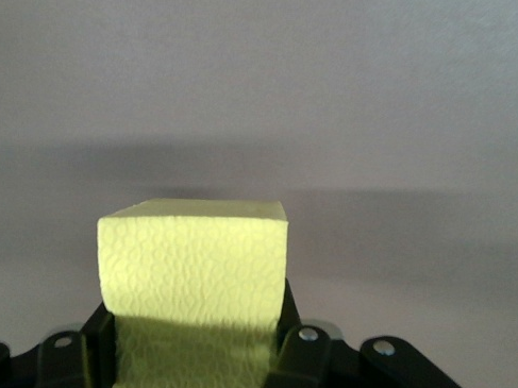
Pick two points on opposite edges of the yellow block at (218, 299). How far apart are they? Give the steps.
Actual span ≈ 5.4 cm
Opposite edges: (103, 299), (282, 299)
Span in pixels = 282 - 103 = 179 px
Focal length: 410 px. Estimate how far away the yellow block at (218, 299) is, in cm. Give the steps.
Distance = focal length × actual span / span in pixels = 410 × 5.4 / 179 = 12.4 cm
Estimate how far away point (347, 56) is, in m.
0.257
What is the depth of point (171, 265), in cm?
12.1
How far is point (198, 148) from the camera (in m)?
0.287
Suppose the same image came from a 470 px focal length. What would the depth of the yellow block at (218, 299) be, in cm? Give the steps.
Distance = focal length × actual span / span in pixels = 470 × 5.4 / 179 = 14.2 cm
